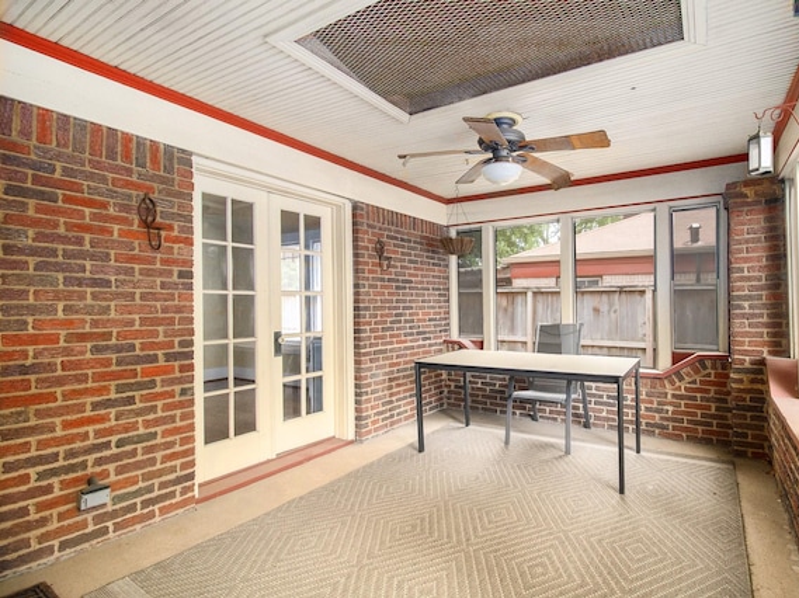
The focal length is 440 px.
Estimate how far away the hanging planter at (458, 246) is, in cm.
474.6
